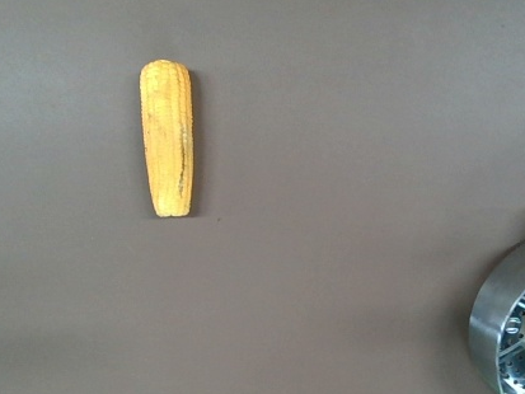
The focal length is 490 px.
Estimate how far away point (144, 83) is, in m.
0.481
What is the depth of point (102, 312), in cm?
57.9
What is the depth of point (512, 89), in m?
0.524
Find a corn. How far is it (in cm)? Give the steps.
Pixel: (168, 137)
Endpoints: (164, 59), (172, 217)
Size in the image = √((172 − 164)² + (217 − 59)²) = 158 px
Actual size ≈ 15.4 cm
Depth = focal length × actual size / size in the image = 490 × 15.4 / 158 = 47.8 cm
